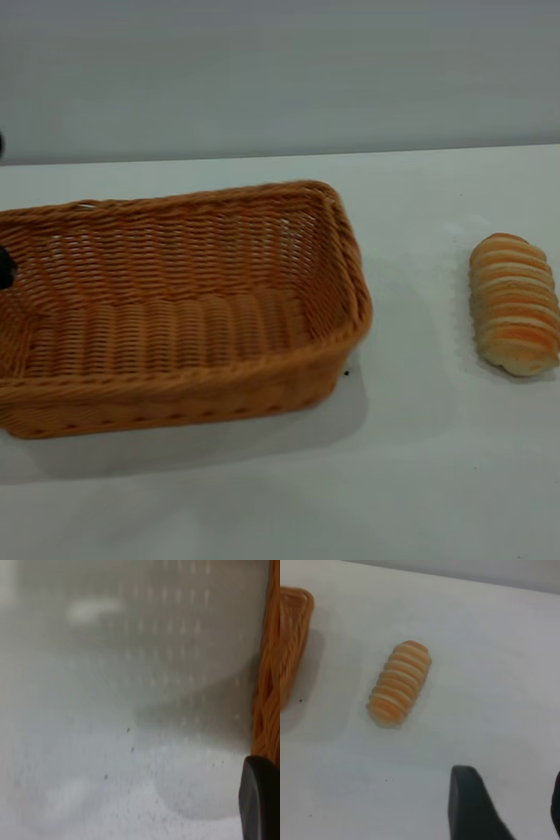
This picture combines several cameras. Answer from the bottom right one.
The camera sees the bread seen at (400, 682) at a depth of 497mm.
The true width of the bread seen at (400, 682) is 64mm.
